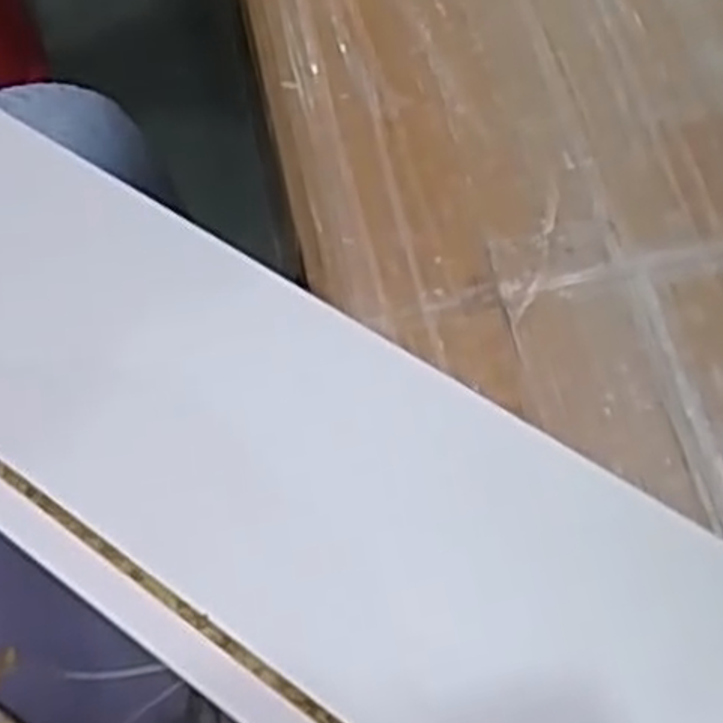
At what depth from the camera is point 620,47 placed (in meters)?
0.424

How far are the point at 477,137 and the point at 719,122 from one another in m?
0.098

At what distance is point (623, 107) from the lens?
414 millimetres

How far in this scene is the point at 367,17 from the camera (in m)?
0.425

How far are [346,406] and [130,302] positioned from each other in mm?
90

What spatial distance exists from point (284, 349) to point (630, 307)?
0.407 feet

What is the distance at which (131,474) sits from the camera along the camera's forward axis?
36.4 centimetres

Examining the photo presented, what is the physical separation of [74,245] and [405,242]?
12.3 centimetres

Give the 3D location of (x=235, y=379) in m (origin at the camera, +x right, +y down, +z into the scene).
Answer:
(-0.043, 0.005, 0.364)

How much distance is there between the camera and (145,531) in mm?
356

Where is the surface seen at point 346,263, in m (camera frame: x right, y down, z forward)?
(-0.005, -0.037, 0.384)

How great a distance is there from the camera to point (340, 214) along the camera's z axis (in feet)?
1.284

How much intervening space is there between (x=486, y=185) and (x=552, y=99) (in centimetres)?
5.1

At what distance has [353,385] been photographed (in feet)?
1.161

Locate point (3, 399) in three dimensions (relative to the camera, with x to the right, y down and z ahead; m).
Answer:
(-0.129, 0.012, 0.386)

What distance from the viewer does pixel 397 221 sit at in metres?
0.390

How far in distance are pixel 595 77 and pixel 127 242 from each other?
199 mm

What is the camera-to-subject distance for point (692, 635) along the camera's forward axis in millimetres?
313
